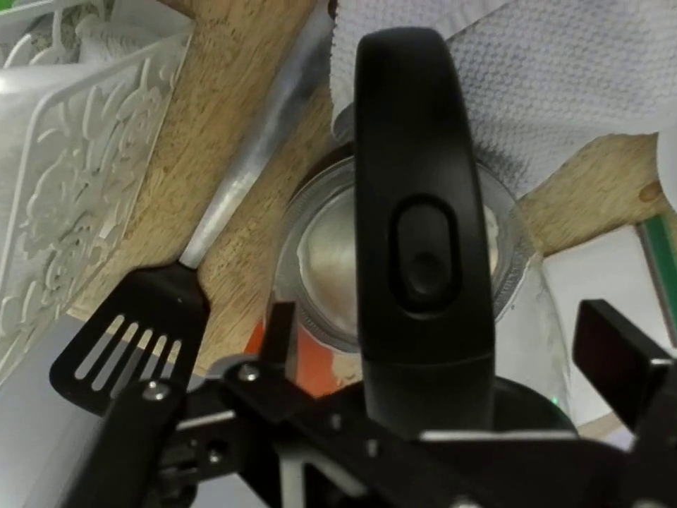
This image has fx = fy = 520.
the black handle at (424, 170) depth: 142 millimetres
the surface at (161, 97) depth: 259 millimetres
straight-line distance the black handle at (424, 170) to the surface at (325, 431): 80 millimetres
the surface at (405, 475) depth: 76 millimetres
3D dist the surface at (228, 160) to the surface at (405, 475): 257 millimetres
viewer distance to the surface at (325, 431): 88 millimetres
